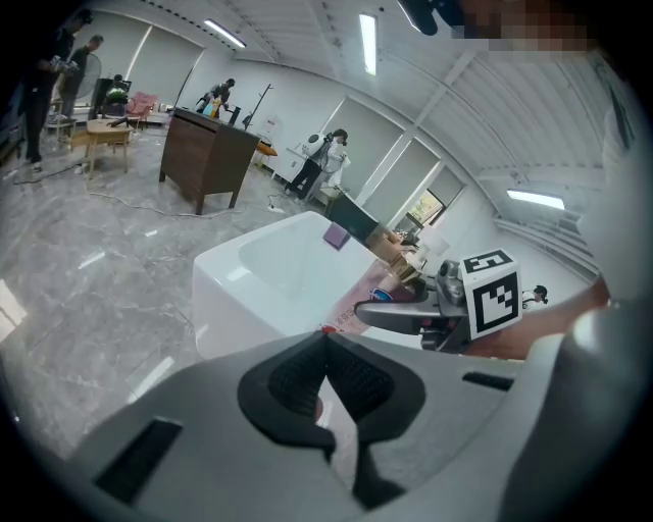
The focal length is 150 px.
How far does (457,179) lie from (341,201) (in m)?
3.06

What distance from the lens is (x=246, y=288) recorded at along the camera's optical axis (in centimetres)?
27.0

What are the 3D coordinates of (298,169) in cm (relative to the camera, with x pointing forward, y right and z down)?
(314.0, -63.1, -197.2)

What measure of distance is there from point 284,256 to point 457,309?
1.877 ft

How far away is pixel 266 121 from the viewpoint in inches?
122.81

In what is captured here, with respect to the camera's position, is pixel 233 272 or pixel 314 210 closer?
pixel 233 272

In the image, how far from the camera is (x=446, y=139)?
2363 mm

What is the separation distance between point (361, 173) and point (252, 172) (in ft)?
8.28

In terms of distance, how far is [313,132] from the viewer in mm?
3134

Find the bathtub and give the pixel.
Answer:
(255,275)

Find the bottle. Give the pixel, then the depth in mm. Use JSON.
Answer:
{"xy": [379, 292], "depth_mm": 191}

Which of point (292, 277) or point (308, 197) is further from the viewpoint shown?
point (308, 197)

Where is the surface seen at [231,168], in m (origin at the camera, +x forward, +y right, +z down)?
(1.106, -0.833, -0.778)

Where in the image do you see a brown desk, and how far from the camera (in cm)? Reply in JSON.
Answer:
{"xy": [209, 159], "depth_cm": 85.6}

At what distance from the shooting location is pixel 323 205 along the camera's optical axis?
383.4 cm

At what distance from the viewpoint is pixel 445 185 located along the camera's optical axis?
9.933 ft

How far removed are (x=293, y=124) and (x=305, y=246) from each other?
403.9 cm

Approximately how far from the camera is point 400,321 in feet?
0.53

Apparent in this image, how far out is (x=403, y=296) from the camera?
0.18m

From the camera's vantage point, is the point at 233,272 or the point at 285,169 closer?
the point at 233,272
